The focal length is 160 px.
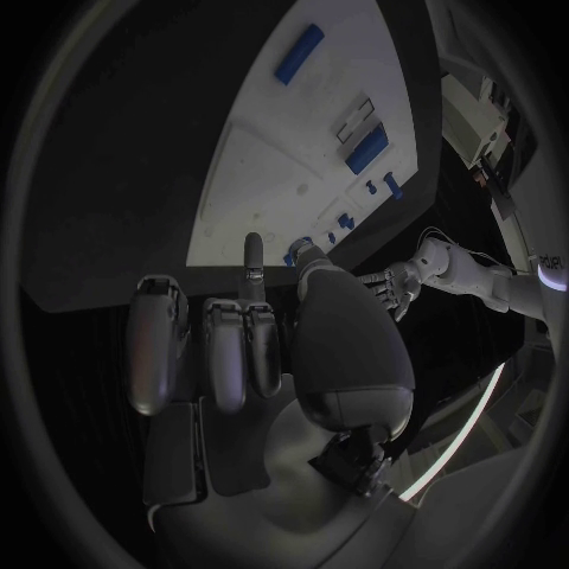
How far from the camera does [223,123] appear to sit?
12.0cm

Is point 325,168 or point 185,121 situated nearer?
point 185,121

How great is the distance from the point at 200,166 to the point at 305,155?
0.129 metres

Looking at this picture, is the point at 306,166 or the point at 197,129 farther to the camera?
the point at 306,166

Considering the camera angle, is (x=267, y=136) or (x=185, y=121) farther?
(x=267, y=136)

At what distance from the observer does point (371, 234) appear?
1.608ft

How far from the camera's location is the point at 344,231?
39.8cm

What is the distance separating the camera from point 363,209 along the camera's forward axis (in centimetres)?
32.9

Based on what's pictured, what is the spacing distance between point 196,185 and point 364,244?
577mm

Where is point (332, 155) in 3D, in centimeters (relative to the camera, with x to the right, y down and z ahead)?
(7.4, -14.6, 19.2)

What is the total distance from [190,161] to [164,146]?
32 millimetres

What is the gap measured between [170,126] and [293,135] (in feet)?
0.428

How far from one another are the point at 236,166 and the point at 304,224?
0.591 ft

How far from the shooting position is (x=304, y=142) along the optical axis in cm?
16.5

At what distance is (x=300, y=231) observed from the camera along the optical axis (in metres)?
0.323

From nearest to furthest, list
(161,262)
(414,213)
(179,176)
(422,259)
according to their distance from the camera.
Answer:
1. (179,176)
2. (161,262)
3. (422,259)
4. (414,213)

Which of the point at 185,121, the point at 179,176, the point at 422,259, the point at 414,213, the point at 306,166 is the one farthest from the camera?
the point at 414,213

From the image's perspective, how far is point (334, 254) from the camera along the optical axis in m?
0.508

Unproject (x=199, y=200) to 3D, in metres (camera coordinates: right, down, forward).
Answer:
(-0.104, -0.086, 0.179)

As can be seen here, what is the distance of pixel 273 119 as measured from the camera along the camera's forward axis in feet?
0.429

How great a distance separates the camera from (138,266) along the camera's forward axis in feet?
0.690

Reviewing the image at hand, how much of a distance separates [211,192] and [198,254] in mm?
113

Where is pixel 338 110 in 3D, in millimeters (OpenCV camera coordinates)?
(67, -161, 137)
